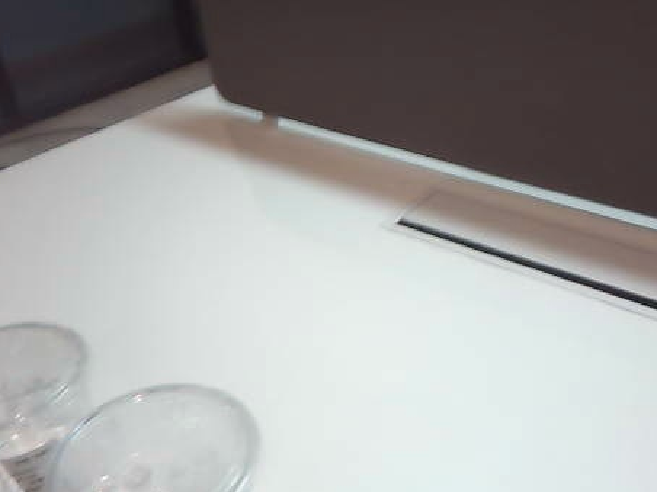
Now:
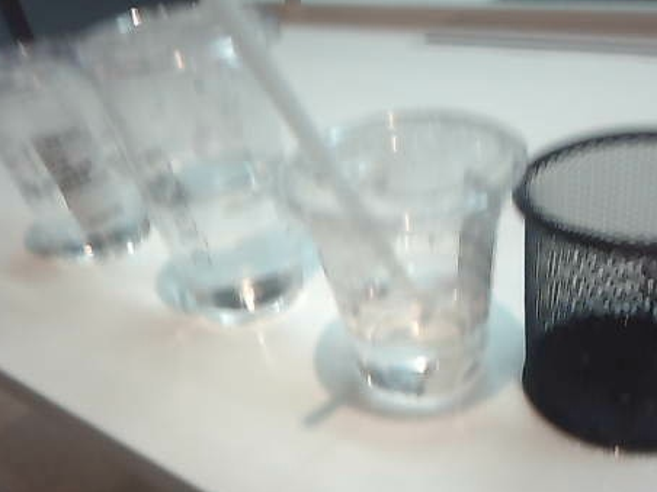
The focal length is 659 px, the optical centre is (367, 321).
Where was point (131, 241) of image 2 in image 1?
out of view
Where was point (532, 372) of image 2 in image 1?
out of view
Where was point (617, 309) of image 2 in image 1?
out of view
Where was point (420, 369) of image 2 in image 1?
out of view
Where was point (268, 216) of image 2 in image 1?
out of view
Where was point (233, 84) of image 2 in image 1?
out of view
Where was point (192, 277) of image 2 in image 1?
out of view
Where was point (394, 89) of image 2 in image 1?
[363, 299]
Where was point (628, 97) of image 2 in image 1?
[581, 361]
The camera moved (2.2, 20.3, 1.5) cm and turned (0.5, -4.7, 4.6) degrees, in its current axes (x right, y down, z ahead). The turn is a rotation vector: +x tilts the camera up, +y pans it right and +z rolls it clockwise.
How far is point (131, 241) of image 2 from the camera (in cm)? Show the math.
Match in image 1: out of view, so can't triangulate
Depth by eye ≈ 44.6 cm
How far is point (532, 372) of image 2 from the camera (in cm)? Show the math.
Match in image 1: out of view, so can't triangulate
Depth by eye ≈ 27.9 cm
